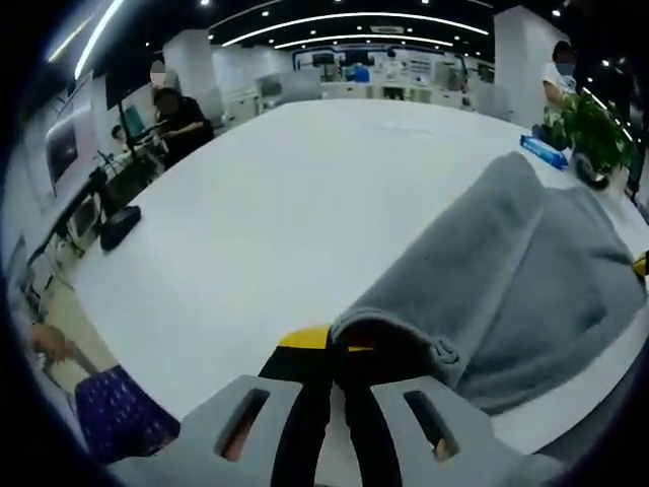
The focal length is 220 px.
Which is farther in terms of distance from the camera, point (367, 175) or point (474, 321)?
point (367, 175)

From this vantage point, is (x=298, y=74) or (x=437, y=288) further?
(x=298, y=74)

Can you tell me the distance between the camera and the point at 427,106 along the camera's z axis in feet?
2.586

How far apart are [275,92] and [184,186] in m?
2.307

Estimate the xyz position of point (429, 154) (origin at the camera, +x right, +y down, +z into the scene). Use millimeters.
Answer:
(169, -142, 332)

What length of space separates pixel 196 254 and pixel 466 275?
24.8 centimetres

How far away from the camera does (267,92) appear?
2034mm

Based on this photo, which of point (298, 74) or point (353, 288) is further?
point (298, 74)

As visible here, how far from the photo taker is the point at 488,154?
0.349m

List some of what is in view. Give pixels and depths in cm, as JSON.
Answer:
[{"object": "white table", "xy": [274, 193], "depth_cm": 26.6}]

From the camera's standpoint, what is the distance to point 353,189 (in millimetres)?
255

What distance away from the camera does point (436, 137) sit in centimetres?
41.5

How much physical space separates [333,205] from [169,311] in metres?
0.200

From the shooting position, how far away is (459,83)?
2.298m

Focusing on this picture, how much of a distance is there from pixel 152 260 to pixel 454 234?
1.045ft

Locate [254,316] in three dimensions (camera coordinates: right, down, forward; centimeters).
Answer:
(-5.8, 5.9, 14.3)

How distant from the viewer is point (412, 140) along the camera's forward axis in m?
0.392

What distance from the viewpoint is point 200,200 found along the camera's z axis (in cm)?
28.1
